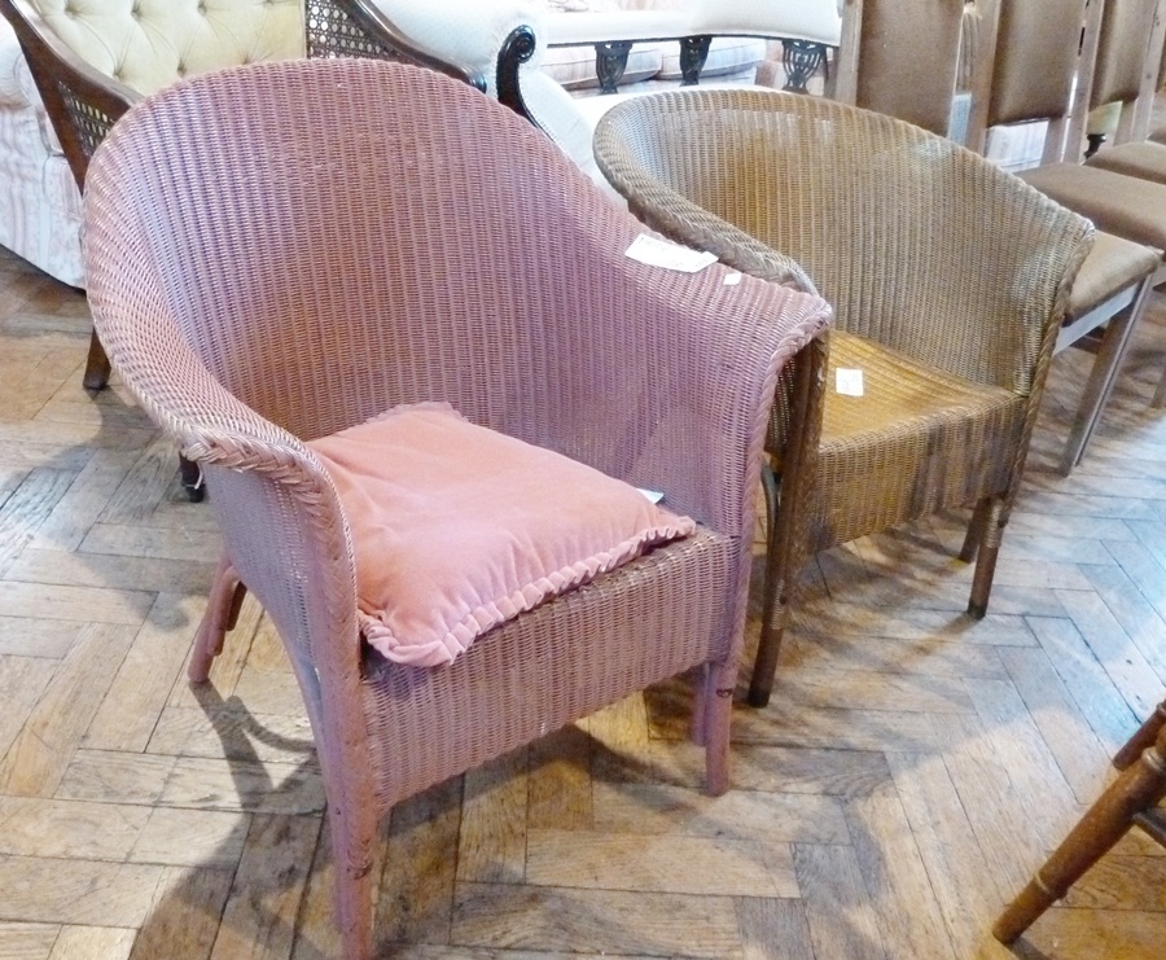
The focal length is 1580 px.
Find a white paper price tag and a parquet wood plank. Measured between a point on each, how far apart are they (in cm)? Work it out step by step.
White paper price tag: pixel (667, 254), depth: about 170.6 cm
Parquet wood plank: pixel (661, 864), depth: about 177.0 cm
Difference across the image: about 67.4 cm
Depth difference = 177.0 - 170.6 = 6.4 cm
Distance = sqrt(difference across the image^2 + depth difference^2) = sqrt(67.4^2 + 6.4^2) = 67.7 cm
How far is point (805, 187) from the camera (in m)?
2.108
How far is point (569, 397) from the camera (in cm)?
182.3
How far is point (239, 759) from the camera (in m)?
1.862
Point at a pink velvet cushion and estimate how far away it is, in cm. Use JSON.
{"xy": [472, 527], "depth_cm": 155.8}
